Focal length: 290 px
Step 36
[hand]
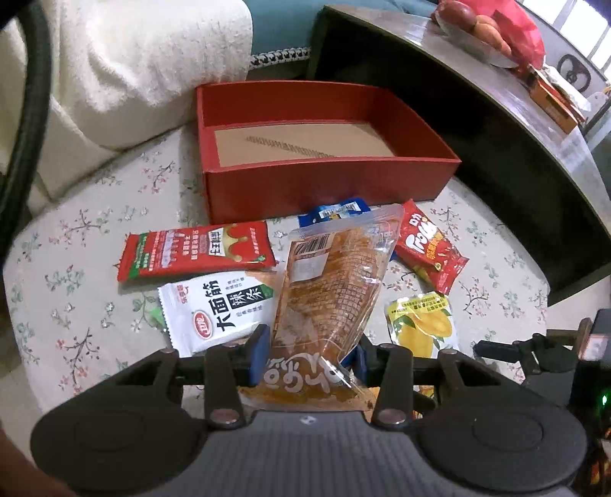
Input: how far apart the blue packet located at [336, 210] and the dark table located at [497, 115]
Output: roughly 26.6 centimeters
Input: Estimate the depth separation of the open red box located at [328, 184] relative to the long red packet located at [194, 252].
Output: roughly 3.9 centimeters
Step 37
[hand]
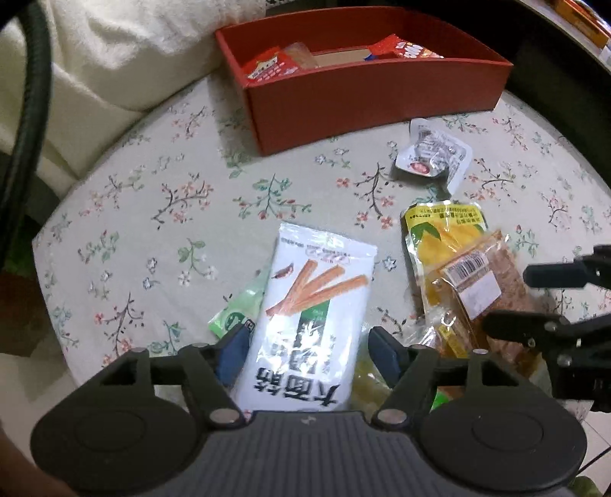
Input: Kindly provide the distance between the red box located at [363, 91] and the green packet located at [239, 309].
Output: roughly 18.8 centimeters
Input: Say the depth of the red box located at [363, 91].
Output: roughly 19.3 centimeters
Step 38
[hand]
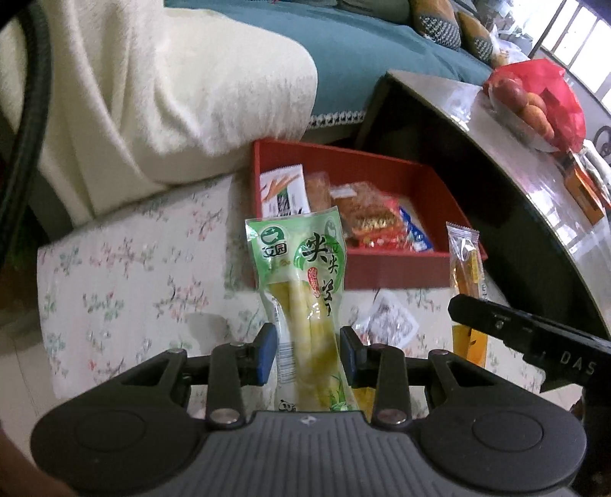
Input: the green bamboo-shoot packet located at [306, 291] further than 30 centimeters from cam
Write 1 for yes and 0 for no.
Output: 0
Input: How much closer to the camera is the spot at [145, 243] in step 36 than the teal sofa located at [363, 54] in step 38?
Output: 14.7 centimeters
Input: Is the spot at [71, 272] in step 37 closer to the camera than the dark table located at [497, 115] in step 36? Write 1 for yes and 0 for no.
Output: 1
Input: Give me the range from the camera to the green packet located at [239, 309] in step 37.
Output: roughly 17.8 centimeters
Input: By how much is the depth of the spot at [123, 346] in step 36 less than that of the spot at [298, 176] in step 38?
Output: 16.6 centimeters
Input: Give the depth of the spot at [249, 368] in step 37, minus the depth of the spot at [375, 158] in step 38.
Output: -25.5 centimeters
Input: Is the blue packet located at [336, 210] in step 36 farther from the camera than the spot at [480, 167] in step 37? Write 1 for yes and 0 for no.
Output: 1
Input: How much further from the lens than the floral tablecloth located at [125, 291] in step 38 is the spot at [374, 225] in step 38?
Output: roughly 9.5 centimeters
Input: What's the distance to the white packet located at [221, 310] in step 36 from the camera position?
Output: roughly 20.3 centimeters
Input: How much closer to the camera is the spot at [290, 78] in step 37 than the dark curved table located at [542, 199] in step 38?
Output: 15.2 centimeters
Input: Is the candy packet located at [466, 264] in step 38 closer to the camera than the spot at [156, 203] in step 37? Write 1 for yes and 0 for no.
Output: 1
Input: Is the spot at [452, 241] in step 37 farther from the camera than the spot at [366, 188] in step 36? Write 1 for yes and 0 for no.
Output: 0
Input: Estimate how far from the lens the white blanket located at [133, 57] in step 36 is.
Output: roughly 18.6 centimeters
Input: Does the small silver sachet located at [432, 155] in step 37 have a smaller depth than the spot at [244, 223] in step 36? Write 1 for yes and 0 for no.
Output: 1
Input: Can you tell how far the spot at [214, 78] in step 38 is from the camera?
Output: roughly 24.4 centimeters
